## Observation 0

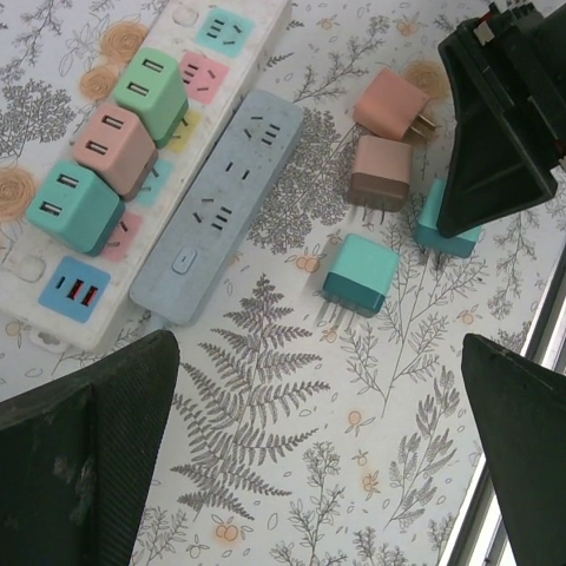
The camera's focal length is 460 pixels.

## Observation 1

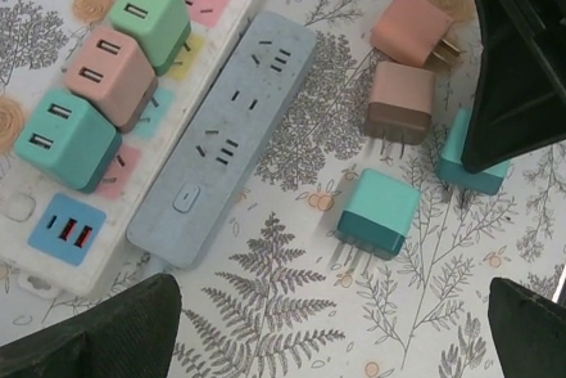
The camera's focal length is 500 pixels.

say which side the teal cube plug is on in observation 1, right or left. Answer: left
